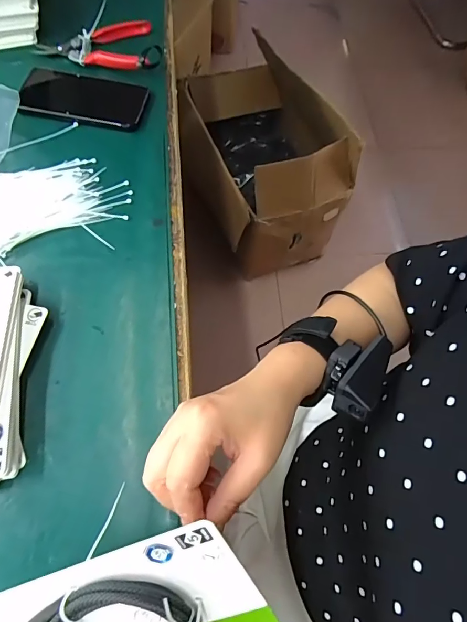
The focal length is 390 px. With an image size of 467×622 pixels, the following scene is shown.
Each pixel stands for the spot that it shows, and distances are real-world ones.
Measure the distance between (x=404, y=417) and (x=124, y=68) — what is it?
1.784ft

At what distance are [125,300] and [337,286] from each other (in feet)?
3.479

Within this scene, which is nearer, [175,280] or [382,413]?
[382,413]

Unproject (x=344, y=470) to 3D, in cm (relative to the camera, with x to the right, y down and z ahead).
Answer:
(9.9, 14.2, 34.7)

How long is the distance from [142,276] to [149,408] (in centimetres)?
13.7

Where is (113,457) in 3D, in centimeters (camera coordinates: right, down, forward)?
(-10.3, 12.5, 33.5)

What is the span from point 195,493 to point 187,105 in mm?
1158

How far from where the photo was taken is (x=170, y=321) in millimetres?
384

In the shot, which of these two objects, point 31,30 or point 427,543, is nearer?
point 427,543

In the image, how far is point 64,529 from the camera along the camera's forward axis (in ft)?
1.006

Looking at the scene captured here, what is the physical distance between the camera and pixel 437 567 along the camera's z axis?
221mm

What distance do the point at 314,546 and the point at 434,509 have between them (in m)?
0.195

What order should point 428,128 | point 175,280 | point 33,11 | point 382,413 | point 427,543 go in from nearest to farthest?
point 427,543
point 382,413
point 175,280
point 33,11
point 428,128

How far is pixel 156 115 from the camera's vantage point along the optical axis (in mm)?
503

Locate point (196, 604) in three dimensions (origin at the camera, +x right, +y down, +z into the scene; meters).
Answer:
(-0.019, 0.154, 0.205)

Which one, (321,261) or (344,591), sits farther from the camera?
(321,261)

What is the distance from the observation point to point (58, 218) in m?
0.422

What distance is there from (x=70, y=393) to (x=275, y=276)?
1004 mm

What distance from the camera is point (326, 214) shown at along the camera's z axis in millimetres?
1079

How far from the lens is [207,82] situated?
4.046ft

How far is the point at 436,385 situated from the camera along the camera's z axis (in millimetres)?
263

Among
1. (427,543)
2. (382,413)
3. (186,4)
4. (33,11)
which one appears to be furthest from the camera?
(186,4)

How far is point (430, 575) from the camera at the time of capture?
0.224m
